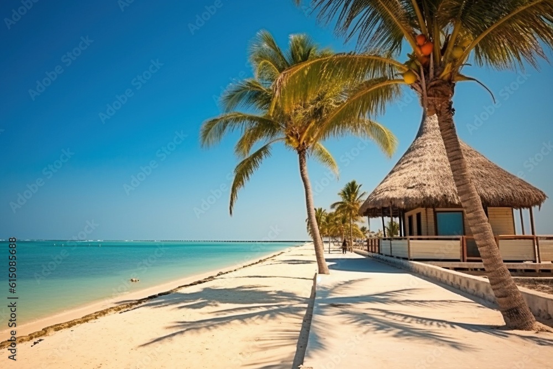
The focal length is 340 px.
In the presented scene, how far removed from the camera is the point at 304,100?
21.4 feet

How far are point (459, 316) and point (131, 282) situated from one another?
16.7 metres

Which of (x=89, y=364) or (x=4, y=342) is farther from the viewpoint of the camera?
(x=4, y=342)

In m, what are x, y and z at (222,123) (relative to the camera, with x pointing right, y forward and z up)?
(-1.77, 11.13, 1.99)

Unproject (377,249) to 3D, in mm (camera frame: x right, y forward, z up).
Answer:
(5766, 19578, -3697)

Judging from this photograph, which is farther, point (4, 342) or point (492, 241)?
point (4, 342)

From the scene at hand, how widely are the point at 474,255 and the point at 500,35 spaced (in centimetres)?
1164

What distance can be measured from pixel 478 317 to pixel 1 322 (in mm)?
10905

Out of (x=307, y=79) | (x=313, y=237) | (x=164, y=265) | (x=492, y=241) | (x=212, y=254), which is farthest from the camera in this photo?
(x=212, y=254)

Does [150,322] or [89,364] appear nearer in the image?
[89,364]

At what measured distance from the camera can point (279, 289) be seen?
1021 cm

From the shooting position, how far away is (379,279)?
969 cm

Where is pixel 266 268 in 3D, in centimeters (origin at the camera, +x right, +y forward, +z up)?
(-58, 1944, -474)

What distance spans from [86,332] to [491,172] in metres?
14.4

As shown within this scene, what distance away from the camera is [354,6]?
197 inches

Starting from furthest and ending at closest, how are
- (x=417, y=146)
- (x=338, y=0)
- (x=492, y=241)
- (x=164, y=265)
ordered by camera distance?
(x=164, y=265), (x=417, y=146), (x=338, y=0), (x=492, y=241)

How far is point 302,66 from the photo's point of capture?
19.2ft

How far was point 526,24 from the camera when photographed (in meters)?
4.38

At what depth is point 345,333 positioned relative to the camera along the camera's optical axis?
4.10 meters

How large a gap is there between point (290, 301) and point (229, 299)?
175 cm

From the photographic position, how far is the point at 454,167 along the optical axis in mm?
4543

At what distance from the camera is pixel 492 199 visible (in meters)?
12.4

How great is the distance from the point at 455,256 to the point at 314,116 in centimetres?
674
